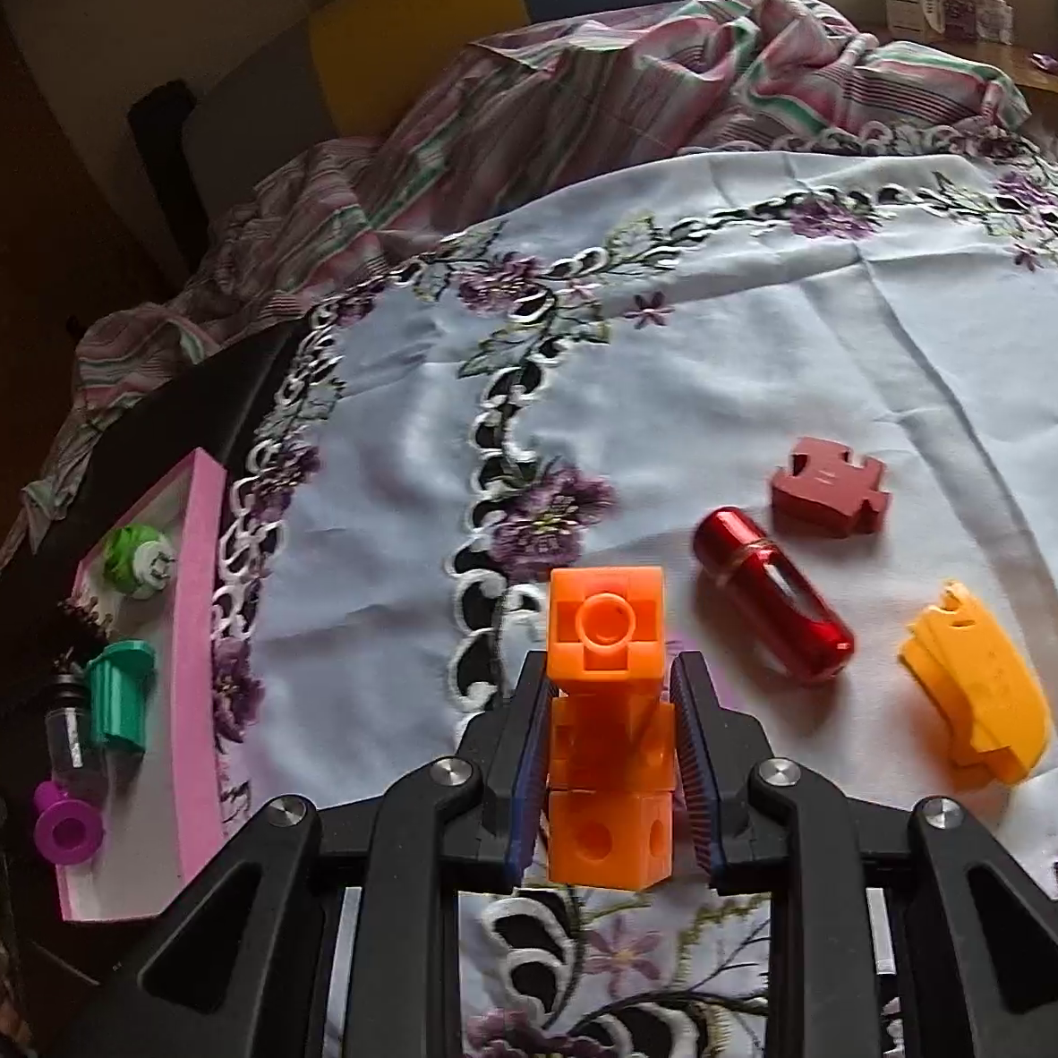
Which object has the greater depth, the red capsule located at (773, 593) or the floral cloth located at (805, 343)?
floral cloth
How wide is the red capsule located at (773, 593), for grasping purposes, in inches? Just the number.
1
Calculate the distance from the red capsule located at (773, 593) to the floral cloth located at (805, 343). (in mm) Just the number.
154
